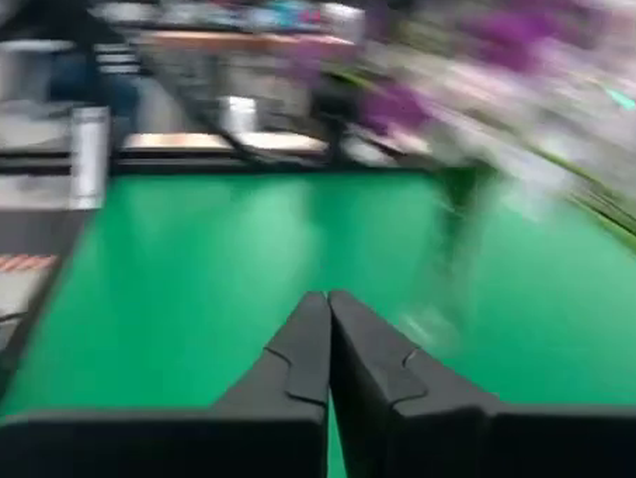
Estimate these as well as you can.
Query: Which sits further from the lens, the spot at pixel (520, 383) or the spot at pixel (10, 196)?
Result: The spot at pixel (10, 196).
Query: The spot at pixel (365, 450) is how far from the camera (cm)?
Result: 7.4 centimeters.
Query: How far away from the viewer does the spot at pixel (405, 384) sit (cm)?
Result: 6.5 centimeters.
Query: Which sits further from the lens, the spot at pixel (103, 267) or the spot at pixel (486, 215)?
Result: The spot at pixel (486, 215).
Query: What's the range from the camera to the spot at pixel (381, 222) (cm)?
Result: 62.5 centimeters.
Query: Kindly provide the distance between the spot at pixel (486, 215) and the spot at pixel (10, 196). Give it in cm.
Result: 68.3 centimeters.
